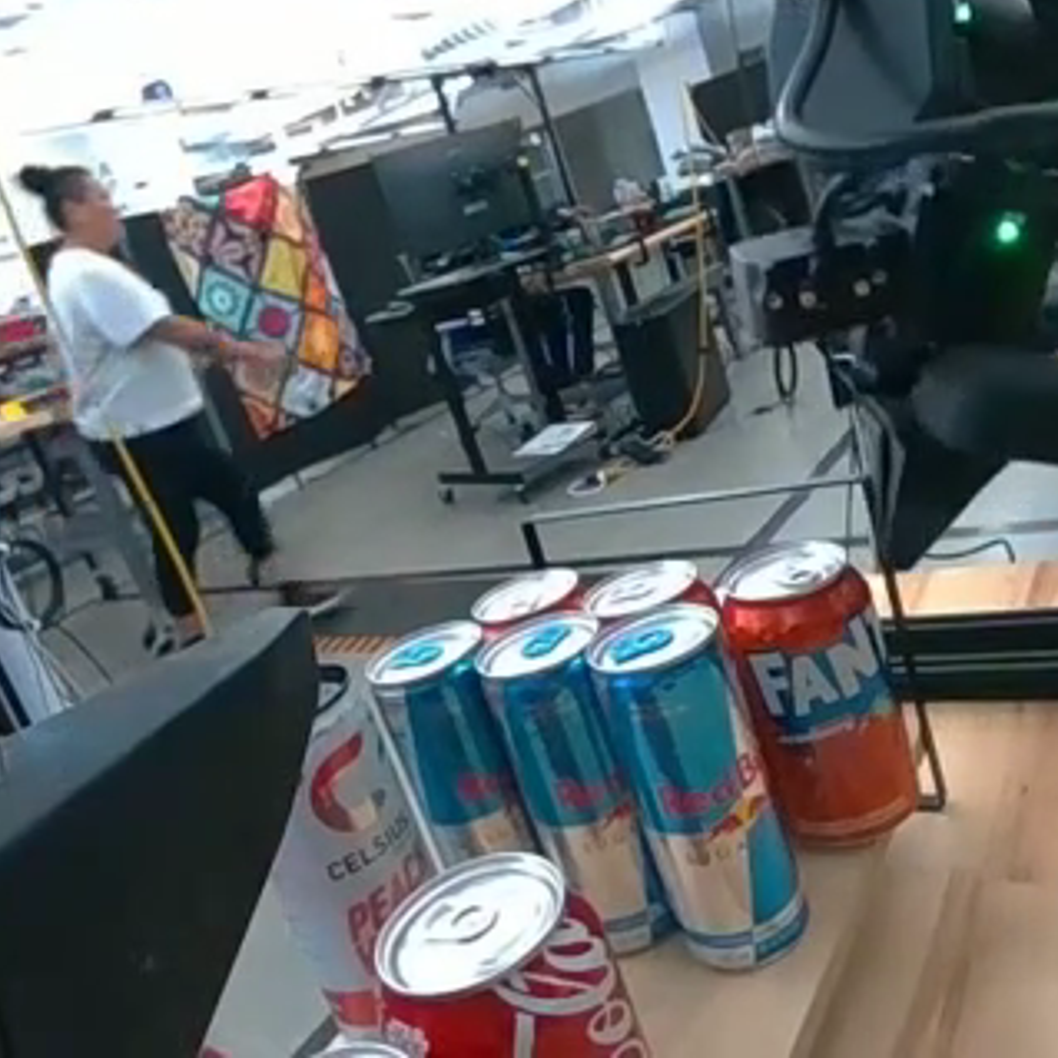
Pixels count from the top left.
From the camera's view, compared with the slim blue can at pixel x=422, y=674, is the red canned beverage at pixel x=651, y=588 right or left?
Right.
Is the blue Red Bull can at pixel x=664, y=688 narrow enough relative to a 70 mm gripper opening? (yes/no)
Yes.
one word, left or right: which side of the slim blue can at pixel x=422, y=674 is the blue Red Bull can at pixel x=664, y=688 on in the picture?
Right.
